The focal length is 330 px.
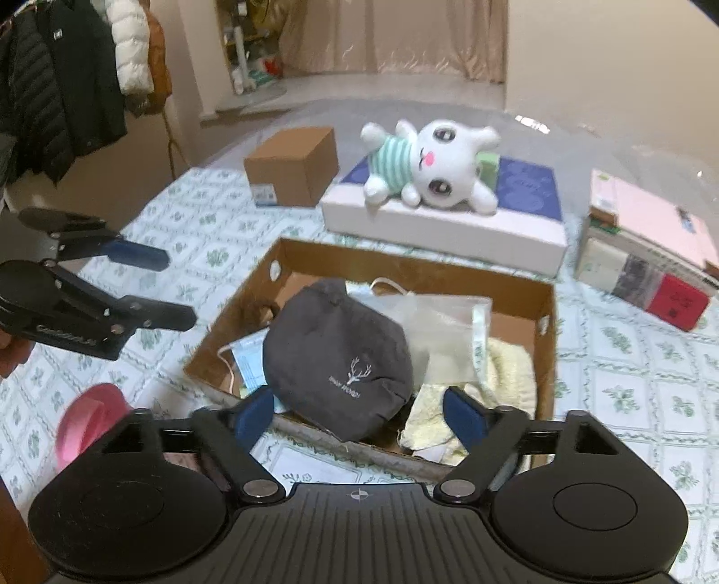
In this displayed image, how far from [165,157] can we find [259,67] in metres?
0.815

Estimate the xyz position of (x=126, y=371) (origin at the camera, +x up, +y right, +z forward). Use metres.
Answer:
(-0.082, -0.310, 0.365)

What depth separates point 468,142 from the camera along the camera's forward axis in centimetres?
37.7

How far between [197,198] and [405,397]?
63.6cm

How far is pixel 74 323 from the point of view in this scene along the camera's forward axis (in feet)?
0.402

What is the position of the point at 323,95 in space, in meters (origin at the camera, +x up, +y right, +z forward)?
(0.953, -0.154, 1.271)

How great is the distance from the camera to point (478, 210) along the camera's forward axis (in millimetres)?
412

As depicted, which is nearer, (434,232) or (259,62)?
(434,232)

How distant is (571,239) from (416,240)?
0.262m

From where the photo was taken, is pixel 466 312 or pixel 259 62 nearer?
pixel 466 312

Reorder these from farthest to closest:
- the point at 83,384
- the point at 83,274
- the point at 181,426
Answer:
the point at 83,274
the point at 83,384
the point at 181,426

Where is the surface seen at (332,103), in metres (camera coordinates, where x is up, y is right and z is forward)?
(0.761, -0.094, 1.067)

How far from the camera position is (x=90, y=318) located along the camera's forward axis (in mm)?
128

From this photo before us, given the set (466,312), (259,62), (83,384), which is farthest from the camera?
(259,62)

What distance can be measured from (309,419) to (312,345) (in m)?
0.067

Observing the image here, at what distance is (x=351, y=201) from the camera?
1.524 feet

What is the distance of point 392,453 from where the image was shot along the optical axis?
0.223 metres

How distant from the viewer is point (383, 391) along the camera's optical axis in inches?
9.85

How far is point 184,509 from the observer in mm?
47

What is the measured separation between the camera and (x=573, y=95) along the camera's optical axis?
0.793 meters

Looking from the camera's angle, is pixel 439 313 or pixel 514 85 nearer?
pixel 439 313

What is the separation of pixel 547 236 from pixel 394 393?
0.977 feet

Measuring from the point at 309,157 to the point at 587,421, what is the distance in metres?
0.551
